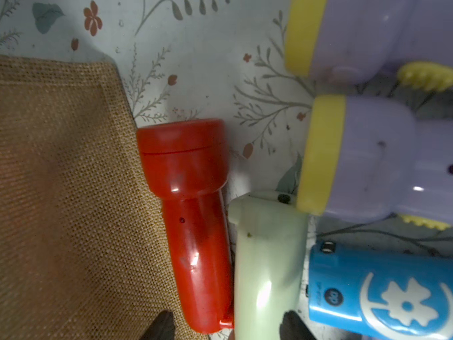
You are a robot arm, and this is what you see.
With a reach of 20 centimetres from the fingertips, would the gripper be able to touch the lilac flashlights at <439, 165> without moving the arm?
Yes.
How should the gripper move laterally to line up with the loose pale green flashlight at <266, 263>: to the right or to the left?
Right.
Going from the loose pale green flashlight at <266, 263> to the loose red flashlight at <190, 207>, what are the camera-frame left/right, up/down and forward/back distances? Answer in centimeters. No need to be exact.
Left: 4 centimetres, up: 2 centimetres, forward: 1 centimetre.
